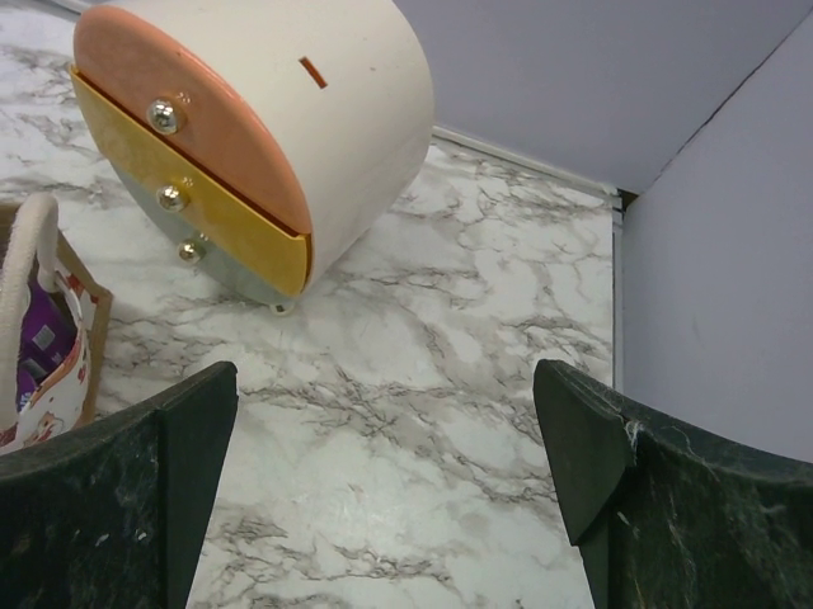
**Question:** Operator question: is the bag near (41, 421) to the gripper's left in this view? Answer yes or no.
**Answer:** yes

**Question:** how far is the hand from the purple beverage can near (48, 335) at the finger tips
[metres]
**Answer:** 0.322 metres

